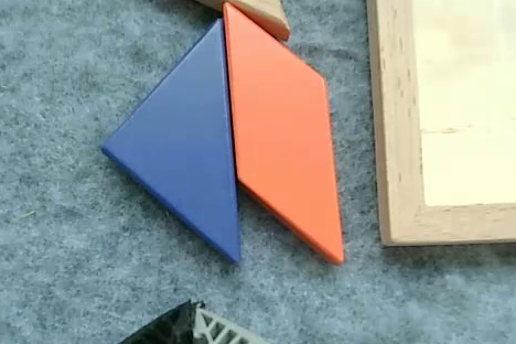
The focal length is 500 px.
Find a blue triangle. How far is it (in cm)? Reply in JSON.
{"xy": [173, 144], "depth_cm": 12.7}
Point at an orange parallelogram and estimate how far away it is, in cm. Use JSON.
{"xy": [281, 122], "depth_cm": 12.8}
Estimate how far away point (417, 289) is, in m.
0.132
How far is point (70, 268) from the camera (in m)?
0.135
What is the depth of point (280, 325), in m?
0.132
